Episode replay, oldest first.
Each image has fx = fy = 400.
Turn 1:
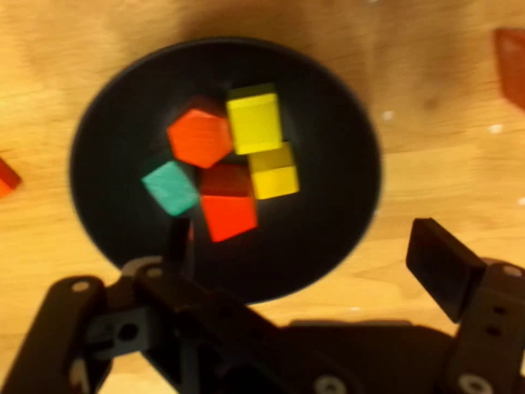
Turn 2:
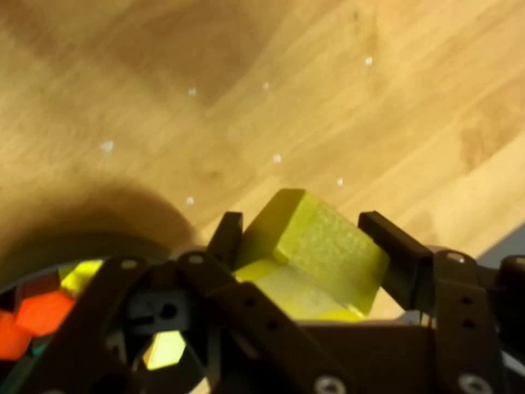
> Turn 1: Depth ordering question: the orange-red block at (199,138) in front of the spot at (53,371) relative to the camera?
no
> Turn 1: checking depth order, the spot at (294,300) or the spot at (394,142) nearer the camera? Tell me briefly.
Closer: the spot at (394,142)
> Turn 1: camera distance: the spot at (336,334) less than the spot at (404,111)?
yes
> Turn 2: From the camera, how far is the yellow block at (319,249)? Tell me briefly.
14.1 cm or so.
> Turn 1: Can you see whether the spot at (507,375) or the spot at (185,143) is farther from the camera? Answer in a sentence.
That's the spot at (185,143).
